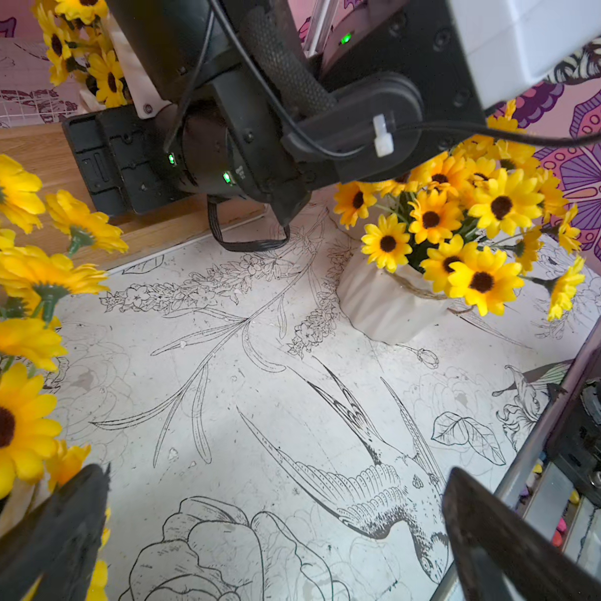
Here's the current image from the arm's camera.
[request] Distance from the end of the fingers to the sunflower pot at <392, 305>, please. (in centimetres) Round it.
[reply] 21
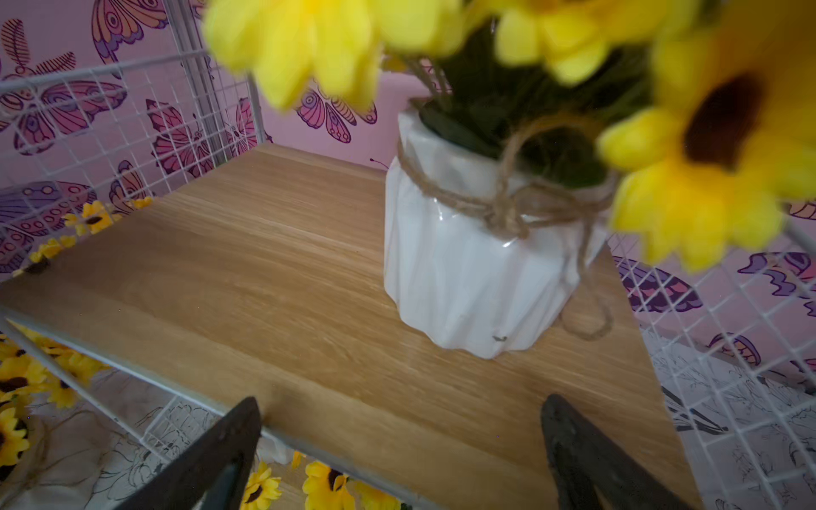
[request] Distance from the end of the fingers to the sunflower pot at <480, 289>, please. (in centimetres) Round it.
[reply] 5
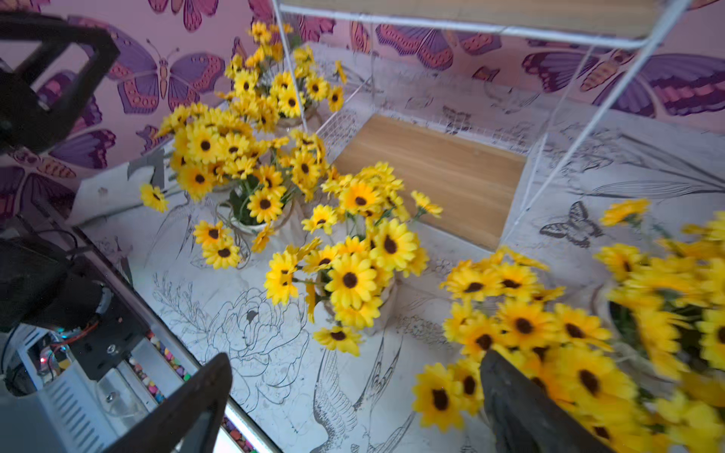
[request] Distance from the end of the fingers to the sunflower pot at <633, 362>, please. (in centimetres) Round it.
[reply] 26
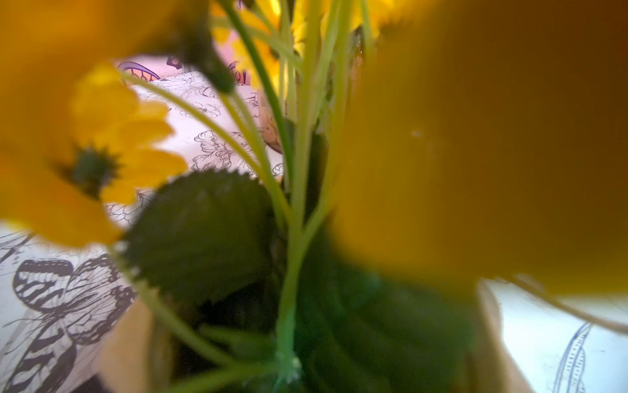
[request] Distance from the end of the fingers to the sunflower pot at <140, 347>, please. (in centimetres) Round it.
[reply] 6
